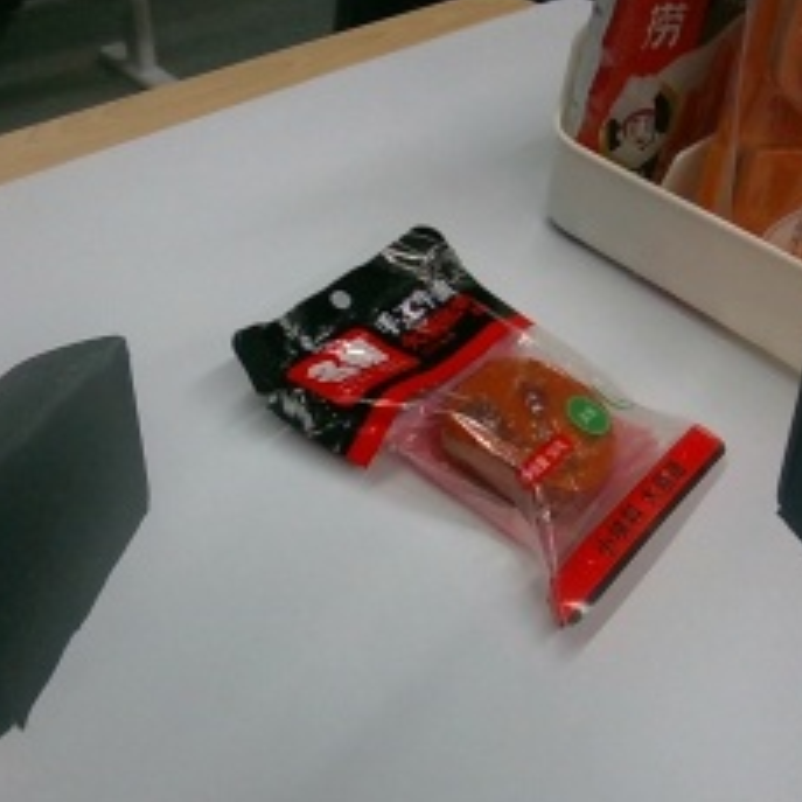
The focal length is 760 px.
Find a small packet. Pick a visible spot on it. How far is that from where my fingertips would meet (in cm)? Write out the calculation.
Where the fingertips would meet: at (450, 377), depth ≈ 10.8 cm
Small packet: at (404, 365), depth ≈ 28.0 cm
Forward = object depth − fingertip depth = 28.0 − 10.8 = 17.2 cm
Right of the fingertips ≈ -0.9 cm
Down from the fingertips ≈ -1.2 cm
Distance = √(forward² + right² + down²) = √(17.2² + (-0.9)² + (-1.2)²) = 17.3 cm
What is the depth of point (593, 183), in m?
0.338
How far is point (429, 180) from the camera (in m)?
0.397
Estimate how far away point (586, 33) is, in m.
0.321
